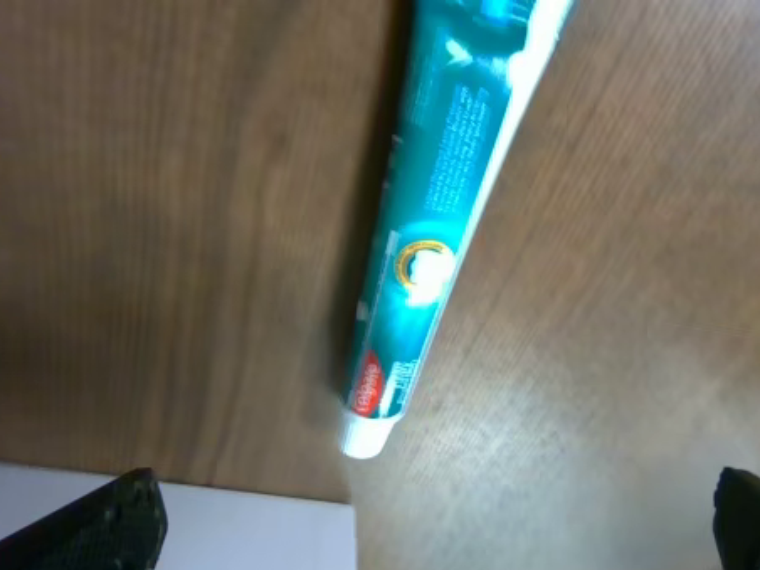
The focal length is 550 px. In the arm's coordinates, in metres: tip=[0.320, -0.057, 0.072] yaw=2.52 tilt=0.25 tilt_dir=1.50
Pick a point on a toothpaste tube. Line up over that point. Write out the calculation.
Toothpaste tube: pixel (436, 236)
Going straight down, the gripper lands at: (396, 290)
Gap right in the picture ≈ 0.011 m
Gap up in the picture ≈ 0.015 m
Picture right, in the arm's axes = (cos(yaw), sin(yaw)) = (cos(2.52), sin(2.52)) = (-0.813, 0.582)
Picture up, in the arm's axes = (-sin(yaw), cos(yaw)) = (-0.582, -0.813)
Move = gap right × picture right + gap up × picture up = 0.011 × (-0.813, 0.582) + 0.015 × (-0.582, -0.813) = (-0.018, -0.006) m
Goal = tip + move = (0.320, -0.057) + (-0.018, -0.006) = (0.302, -0.063) m
Length of the move = √((-0.018)² + (-0.006)²) = 0.019 m
Lined up before moving (within 0.02 m)? 0.019 < 0.02, so yes
